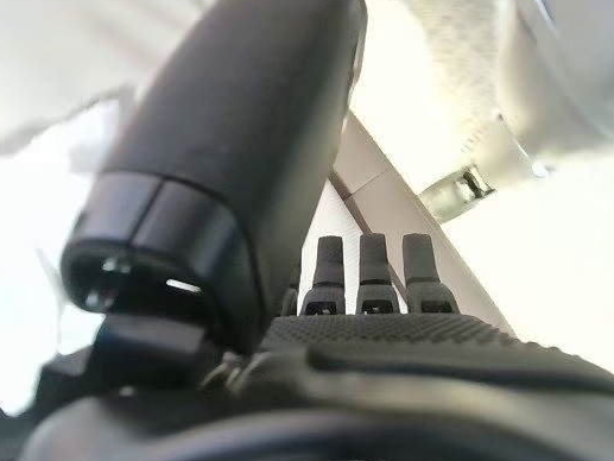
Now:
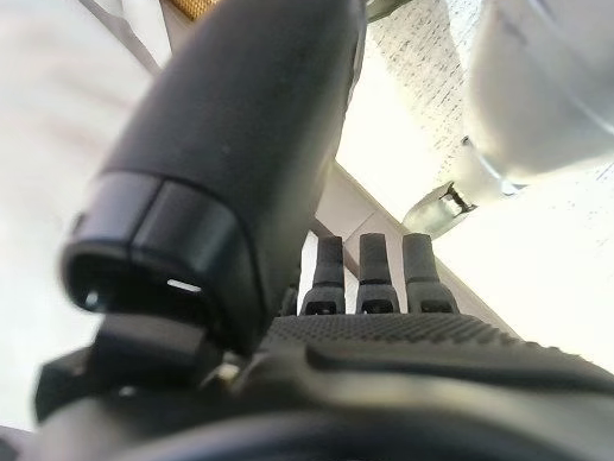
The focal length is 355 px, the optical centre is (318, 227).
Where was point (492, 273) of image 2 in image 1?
[496, 263]
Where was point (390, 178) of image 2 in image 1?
[409, 155]
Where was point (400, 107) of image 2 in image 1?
[431, 83]
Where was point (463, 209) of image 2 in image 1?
[477, 195]
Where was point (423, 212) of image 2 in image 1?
[435, 194]
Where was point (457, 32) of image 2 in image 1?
[500, 14]
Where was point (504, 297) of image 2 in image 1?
[504, 288]
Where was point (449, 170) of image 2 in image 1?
[470, 154]
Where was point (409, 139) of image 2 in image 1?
[434, 117]
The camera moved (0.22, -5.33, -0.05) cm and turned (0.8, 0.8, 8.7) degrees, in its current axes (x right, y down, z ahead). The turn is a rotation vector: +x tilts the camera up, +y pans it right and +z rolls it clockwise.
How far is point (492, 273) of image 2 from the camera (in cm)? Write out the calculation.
Same point in image 1: (496, 263)
Lens distortion: small
With the camera's turn undone = (496, 263) rotated by (-0.8, -0.8, -8.7) degrees = (494, 241)
Shift in y = 241 − 273 = -32 px
Pixels from centre = 241 − 227 = 14 px
Depth = (focal length × move down − pixels from centre × move ahead) / shift = (355 × (-5.33) − 14 × (-0.05)) / (-32) = (-1892.15 − (-0.7)) / (-32) = -1891.45 / (-32) = 59.1 cm
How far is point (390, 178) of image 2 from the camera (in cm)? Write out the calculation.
Same point in image 1: (409, 155)
Lens distortion: small
With the camera's turn undone = (409, 155) rotated by (-0.8, -0.8, -8.7) degrees = (392, 148)
Shift in y = 148 − 178 = -30 px
Pixels from centre = 148 − 227 = -79 px
Depth = (focal length × move down − pixels from centre × move ahead) / shift = (355 × (-5.33) − (-79) × (-0.05)) / (-30) = (-1892.15 − 3.95) / (-30) = -1896.1 / (-30) = 63.2 cm
